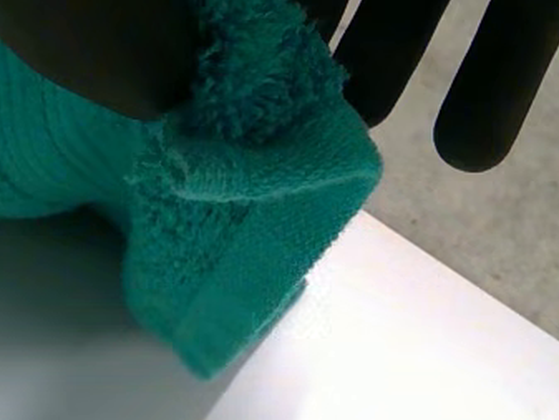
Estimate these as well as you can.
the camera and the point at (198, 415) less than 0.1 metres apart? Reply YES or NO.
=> NO
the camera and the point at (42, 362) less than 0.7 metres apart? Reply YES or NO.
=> YES
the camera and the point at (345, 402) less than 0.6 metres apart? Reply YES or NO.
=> YES
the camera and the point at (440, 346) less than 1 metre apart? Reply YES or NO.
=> YES
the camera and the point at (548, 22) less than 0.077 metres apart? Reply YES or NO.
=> NO
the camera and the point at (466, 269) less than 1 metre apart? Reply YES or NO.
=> YES
